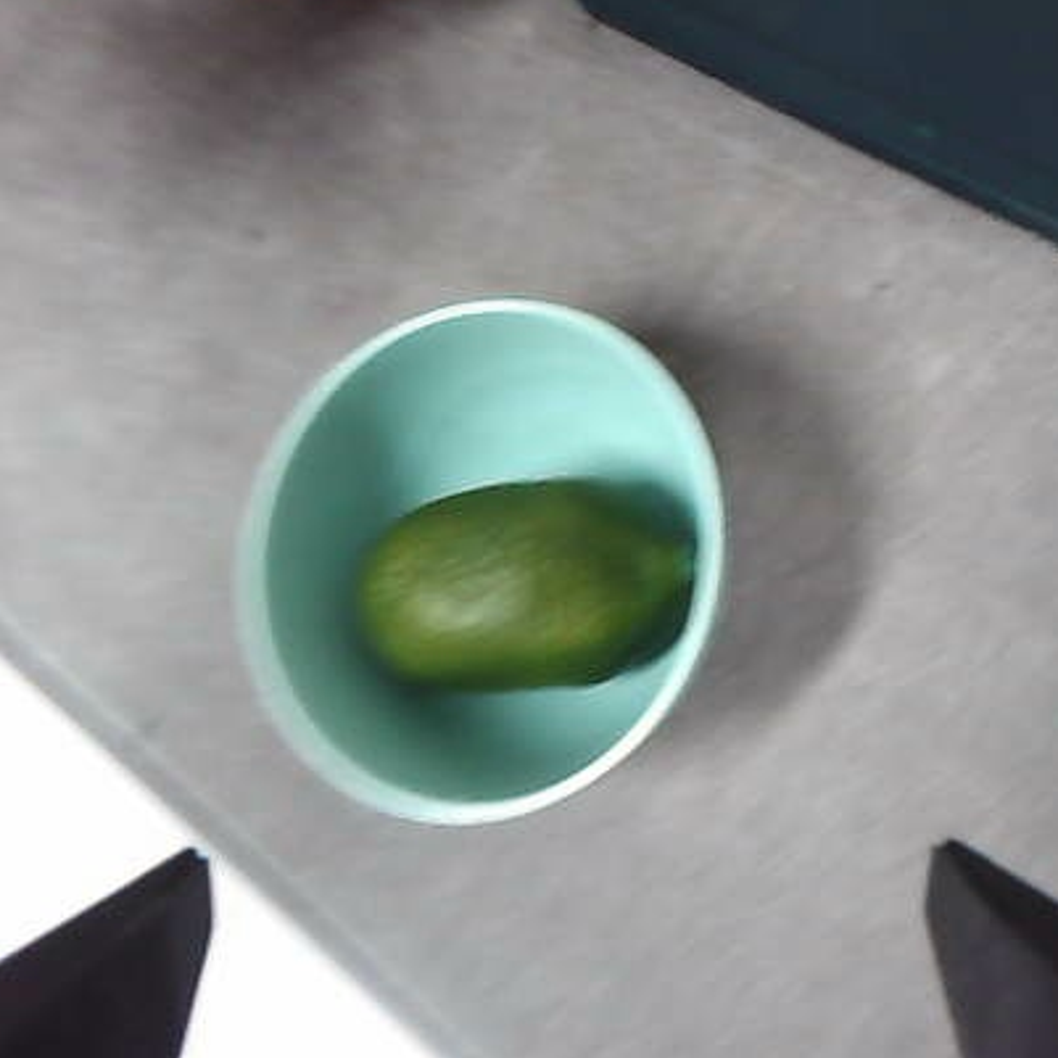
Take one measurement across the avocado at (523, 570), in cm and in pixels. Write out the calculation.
True size ≈ 5.2 cm
Opposite edges: (517, 483), (532, 691)
Apparent size = √((532 - 517)² + (691 - 483)²) = 209 px
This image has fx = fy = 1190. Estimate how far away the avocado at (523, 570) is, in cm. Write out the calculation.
Depth = focal length · true size / apparent size = 1190 · 5.2 / 209 = 29.6 cm
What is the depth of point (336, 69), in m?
0.381
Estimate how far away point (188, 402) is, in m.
0.384
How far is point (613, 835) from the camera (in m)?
0.314
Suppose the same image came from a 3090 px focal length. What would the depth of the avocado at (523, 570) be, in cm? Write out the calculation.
Depth = focal length · true size / apparent size = 3090 · 5.2 / 209 = 76.9 cm
